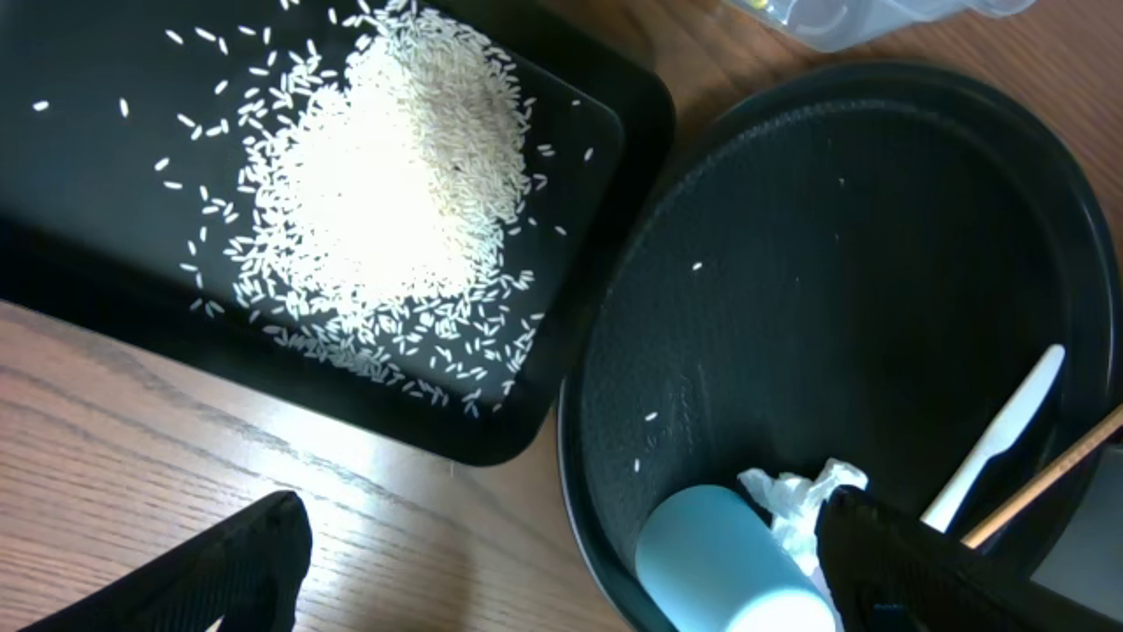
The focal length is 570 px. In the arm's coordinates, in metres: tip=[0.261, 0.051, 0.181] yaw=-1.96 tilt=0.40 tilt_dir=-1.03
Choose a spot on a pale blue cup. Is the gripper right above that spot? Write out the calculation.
Pale blue cup: pixel (723, 580)
Spot straight below the gripper: (468, 334)
Offset right in the picture ≈ 0.099 m
Offset up in the picture ≈ -0.097 m
Picture right, in the arm's axes = (cos(yaw), sin(yaw)) = (cos(-1.96), sin(-1.96)) = (-0.379, -0.925)
Picture up, in the arm's axes = (-sin(yaw), cos(yaw)) = (0.925, -0.379)
Move = offset right · picture right + offset up · picture up = 0.099 · (-0.379, -0.925) + (-0.097) · (0.925, -0.379) = (-0.127, -0.055) m
Goal = tip + move = (0.261, 0.051) + (-0.127, -0.055) = (0.134, -0.004) m
Length of the move = √((-0.127)² + (-0.055)²) = 0.138 m
Lined up (within 0.02 m)? 0.138 ≥ 0.02, so no
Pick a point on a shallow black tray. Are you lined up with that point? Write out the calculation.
Shallow black tray: pixel (99, 227)
Spot straight below the gripper: (468, 334)
Offset right in the picture ≈ -0.152 m
Offset up in the picture ≈ 0.050 m
Picture right, in the arm's axes = (cos(yaw), sin(yaw)) = (cos(-1.96), sin(-1.96)) = (-0.379, -0.925)
Picture up, in the arm's axes = (-sin(yaw), cos(yaw)) = (0.925, -0.379)
Move = offset right · picture right + offset up · picture up = -0.152 · (-0.379, -0.925) + 0.050 · (0.925, -0.379) = (0.104, 0.122) m
Goal = tip + move = (0.261, 0.051) + (0.104, 0.122) = (0.365, 0.173) m
Length of the move = √(0.104² + 0.122²) = 0.160 m
Lined up (within 0.02 m)? 0.160 ≥ 0.02, so no
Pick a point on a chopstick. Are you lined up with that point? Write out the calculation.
Chopstick: pixel (1078, 448)
Spot straight below the gripper: (468, 334)
Offset right in the picture ≈ 0.383 m
Offset up in the picture ≈ -0.084 m
Picture right, in the arm's axes = (cos(yaw), sin(yaw)) = (cos(-1.96), sin(-1.96)) = (-0.379, -0.925)
Picture up, in the arm's axes = (-sin(yaw), cos(yaw)) = (0.925, -0.379)
Move = offset right · picture right + offset up · picture up = 0.383 · (-0.379, -0.925) + (-0.084) · (0.925, -0.379) = (-0.223, -0.322) m
Goal = tip + move = (0.261, 0.051) + (-0.223, -0.322) = (0.038, -0.271) m
Length of the move = √((-0.223)² + (-0.322)²) = 0.392 m
Lined up (within 0.02 m)? 0.392 ≥ 0.02, so no
